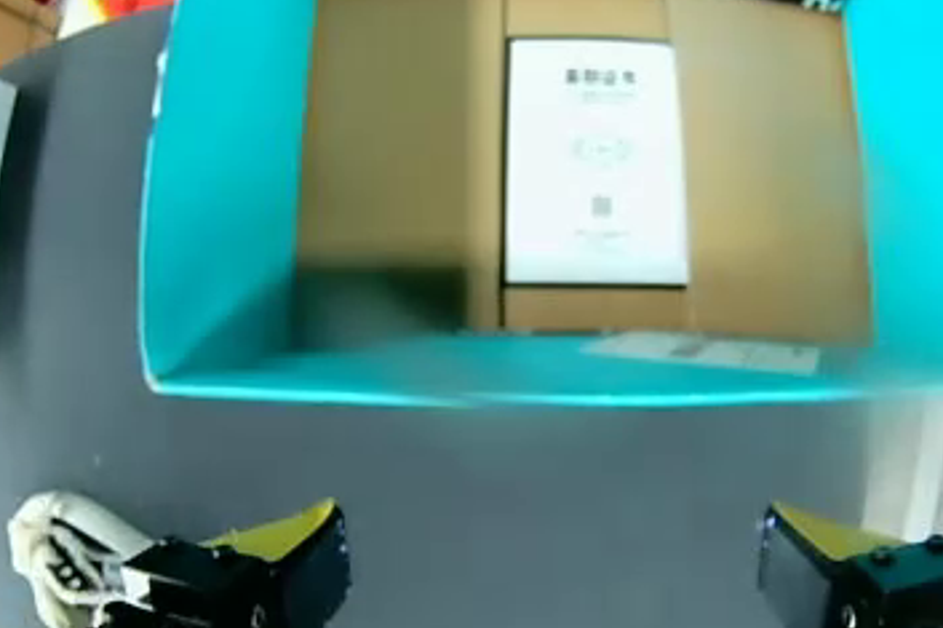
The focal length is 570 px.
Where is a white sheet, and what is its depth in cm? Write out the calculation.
Location: (594, 161)
Endpoints: (505, 160), (681, 163)
Size in pixels = √((681 − 505)² + (163 − 160)²) = 176 px
Actual size ≈ 11.2 cm
Depth = focal length × actual size ÷ size in pixels = 570 × 11.2 ÷ 176 = 36.3 cm
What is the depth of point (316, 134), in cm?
34.1
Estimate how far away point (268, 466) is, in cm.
34.7
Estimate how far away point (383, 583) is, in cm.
34.8
